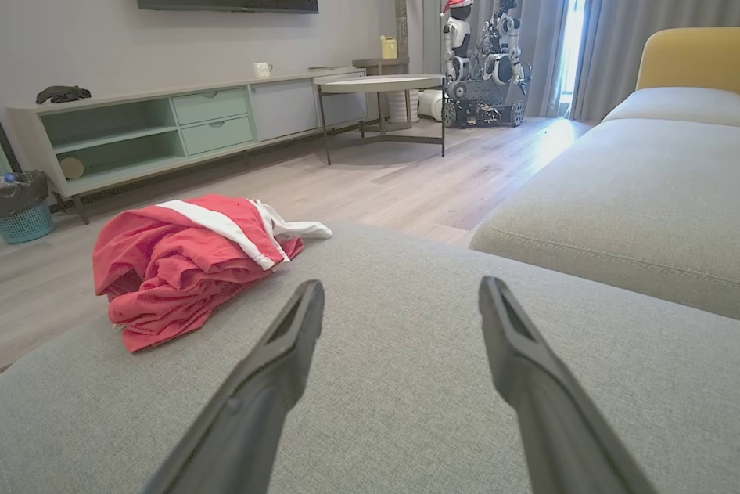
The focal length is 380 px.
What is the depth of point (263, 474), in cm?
6.8
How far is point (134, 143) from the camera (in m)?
2.052
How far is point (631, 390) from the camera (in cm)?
27.1
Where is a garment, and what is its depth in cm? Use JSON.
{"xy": [185, 250], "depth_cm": 37.7}
